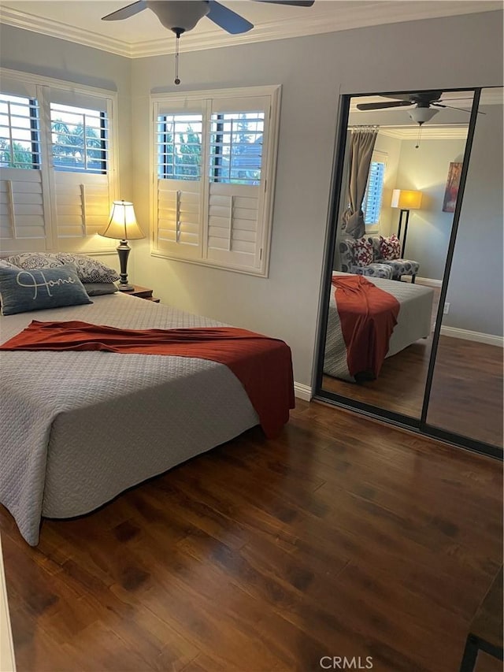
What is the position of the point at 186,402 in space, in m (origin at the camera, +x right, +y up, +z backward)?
(-0.35, -0.35, -2.57)

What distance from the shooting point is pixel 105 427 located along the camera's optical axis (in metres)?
2.23

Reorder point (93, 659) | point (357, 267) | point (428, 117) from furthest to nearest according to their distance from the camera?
1. point (357, 267)
2. point (428, 117)
3. point (93, 659)

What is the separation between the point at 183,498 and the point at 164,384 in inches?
23.7

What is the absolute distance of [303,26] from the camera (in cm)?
323

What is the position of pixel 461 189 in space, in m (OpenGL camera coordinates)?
(1.24, 0.87, -2.90)

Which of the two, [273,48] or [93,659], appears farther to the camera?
[273,48]

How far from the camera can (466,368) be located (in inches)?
126

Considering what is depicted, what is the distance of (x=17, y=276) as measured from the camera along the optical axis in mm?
3281

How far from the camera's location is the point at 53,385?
224 centimetres

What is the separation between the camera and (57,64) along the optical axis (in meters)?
3.84

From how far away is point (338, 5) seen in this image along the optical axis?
2900mm

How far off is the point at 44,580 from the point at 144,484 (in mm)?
725

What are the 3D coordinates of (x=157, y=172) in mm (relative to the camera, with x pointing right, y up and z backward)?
(-851, 1474, -4414)

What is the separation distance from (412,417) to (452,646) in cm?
175

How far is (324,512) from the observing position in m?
2.48

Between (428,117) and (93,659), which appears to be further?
(428,117)

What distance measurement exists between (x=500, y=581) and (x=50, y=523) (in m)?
1.88

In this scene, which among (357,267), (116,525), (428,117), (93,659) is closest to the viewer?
(93,659)

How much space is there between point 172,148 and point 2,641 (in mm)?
3976

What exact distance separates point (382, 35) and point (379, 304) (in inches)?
67.5

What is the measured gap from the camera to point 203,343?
2.97 m

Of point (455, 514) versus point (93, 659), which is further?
point (455, 514)
